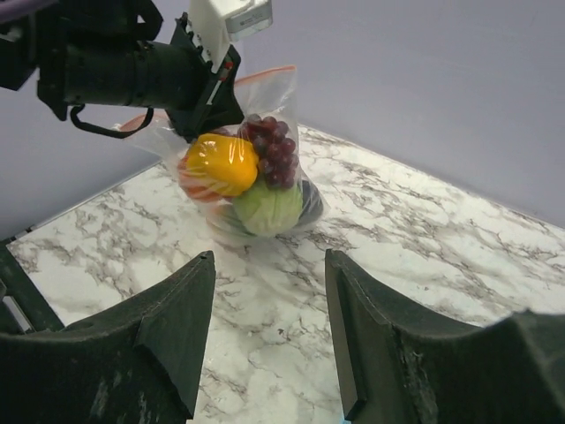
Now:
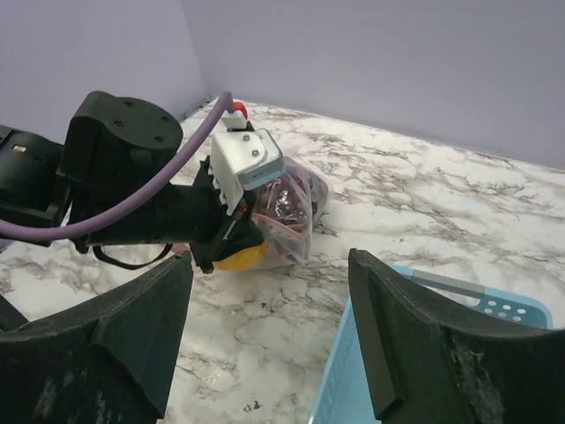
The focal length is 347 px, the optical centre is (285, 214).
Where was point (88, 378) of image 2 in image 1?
on the gripper
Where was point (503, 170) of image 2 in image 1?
[538, 234]
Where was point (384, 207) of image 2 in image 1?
[412, 251]
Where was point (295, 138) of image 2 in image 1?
[331, 164]
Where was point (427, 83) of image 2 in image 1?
[473, 134]
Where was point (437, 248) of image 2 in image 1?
[461, 303]
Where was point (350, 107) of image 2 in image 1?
[389, 143]
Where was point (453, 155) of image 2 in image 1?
[488, 209]
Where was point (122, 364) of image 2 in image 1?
on the gripper
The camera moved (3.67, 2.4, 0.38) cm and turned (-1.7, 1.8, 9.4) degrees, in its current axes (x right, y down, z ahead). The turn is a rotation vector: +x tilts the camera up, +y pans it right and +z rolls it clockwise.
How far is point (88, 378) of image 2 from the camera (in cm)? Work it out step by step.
Same point in image 1: it moves with the camera, so can't triangulate
Depth ≈ 7.2 cm
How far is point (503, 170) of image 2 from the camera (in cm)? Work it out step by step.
Same point in image 1: (538, 234)
Lens distortion: small
Without the rotation = (538, 234) rotated by (1.7, -1.8, -9.4) degrees = (521, 184)
Disparity in x = 521 − 503 = 18 px
Pixels from centre = 521 − 285 = 236 px
Depth = (focal length × move right − pixels from centre × move ahead) ÷ disparity = (347 × 3.67 − 236 × 0.38) ÷ 18 = (1273.49 − 89.68) ÷ 18 = 1183.81 ÷ 18 = 65.8 cm
